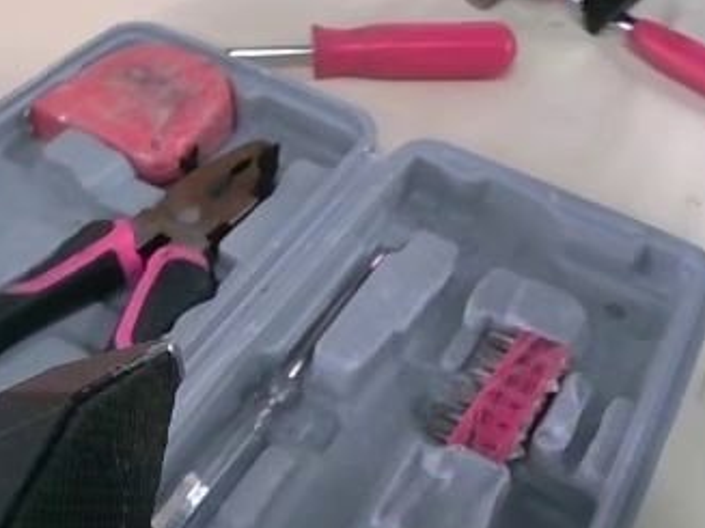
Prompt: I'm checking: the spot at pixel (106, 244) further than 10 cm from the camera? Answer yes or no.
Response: yes

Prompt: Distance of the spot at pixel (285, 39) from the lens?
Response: 36.9 cm

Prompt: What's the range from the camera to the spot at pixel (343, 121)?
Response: 31.1 cm

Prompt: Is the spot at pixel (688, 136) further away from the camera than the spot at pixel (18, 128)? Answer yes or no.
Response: yes

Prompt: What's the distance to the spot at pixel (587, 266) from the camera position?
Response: 28.2 cm

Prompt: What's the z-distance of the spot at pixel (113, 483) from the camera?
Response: 8.0 cm

